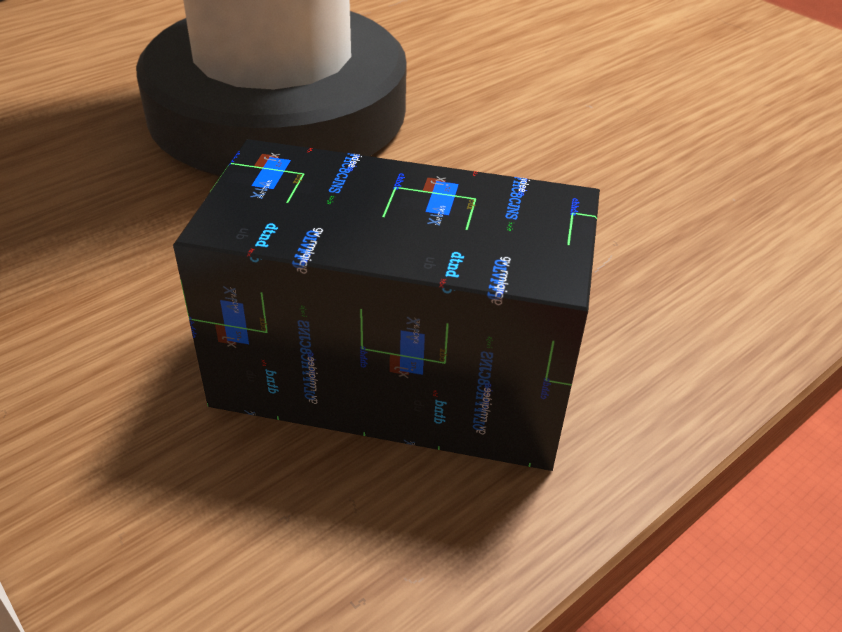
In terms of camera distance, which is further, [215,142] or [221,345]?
[215,142]

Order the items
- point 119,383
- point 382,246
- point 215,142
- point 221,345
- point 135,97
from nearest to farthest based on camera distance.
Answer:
point 382,246
point 221,345
point 119,383
point 215,142
point 135,97

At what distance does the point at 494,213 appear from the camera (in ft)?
0.85

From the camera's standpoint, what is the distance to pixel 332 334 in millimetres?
255

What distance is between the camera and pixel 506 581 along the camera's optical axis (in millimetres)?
248

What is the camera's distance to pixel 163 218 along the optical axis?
0.37 meters

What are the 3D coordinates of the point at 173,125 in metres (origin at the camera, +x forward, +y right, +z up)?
(0.386, -0.113, 0.087)

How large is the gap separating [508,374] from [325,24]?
8.34 inches

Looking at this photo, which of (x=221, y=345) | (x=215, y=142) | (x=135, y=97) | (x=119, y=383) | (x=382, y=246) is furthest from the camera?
(x=135, y=97)

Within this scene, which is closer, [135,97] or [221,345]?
[221,345]

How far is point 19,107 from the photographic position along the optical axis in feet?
1.44

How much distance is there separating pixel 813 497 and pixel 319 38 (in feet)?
2.91

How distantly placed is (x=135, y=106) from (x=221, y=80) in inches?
3.01

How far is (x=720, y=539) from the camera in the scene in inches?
38.15

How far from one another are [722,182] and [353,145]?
0.18 m

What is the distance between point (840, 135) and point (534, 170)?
6.73 inches

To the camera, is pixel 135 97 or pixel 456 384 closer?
pixel 456 384

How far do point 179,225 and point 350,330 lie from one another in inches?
5.93

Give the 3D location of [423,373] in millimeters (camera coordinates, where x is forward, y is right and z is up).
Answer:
(258, 1, -18)

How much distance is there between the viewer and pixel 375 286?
238 millimetres

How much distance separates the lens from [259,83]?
38.8 centimetres

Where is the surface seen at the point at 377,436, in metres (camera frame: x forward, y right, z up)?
(0.283, -0.015, -0.041)

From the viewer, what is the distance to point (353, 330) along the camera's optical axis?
9.92 inches
